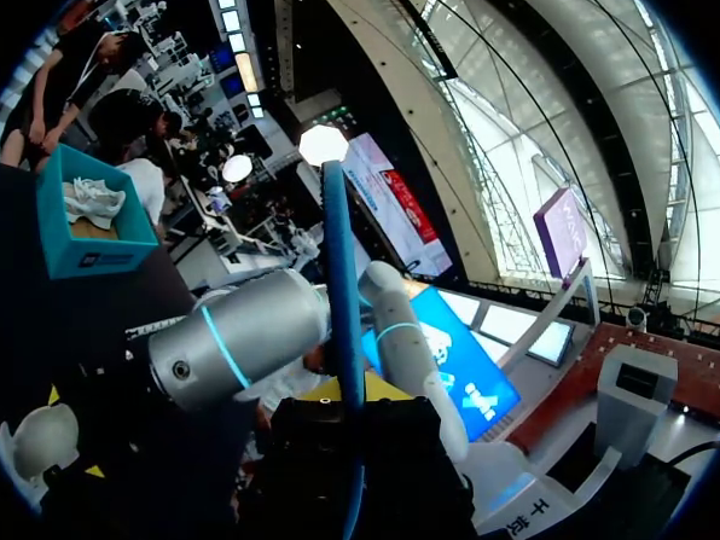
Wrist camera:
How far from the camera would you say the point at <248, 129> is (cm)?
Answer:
520.2 cm
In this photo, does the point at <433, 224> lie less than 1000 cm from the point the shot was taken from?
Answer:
yes
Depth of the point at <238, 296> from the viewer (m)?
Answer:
0.229 m
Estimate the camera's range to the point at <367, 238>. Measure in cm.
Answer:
678.3 cm
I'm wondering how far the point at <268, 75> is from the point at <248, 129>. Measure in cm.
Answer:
177.6 cm
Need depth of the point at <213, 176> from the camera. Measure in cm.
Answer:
214.7 cm
